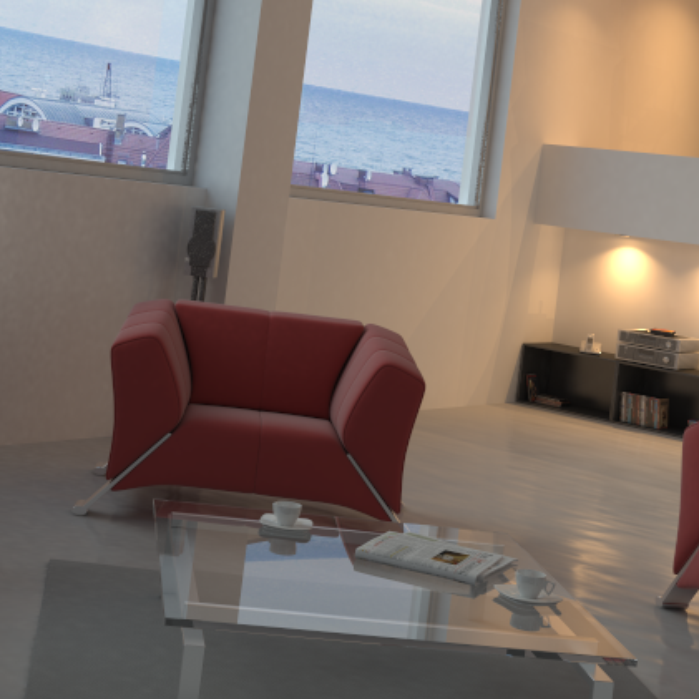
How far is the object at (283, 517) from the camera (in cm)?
425.8
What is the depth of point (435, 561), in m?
4.045
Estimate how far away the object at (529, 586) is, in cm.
380.0
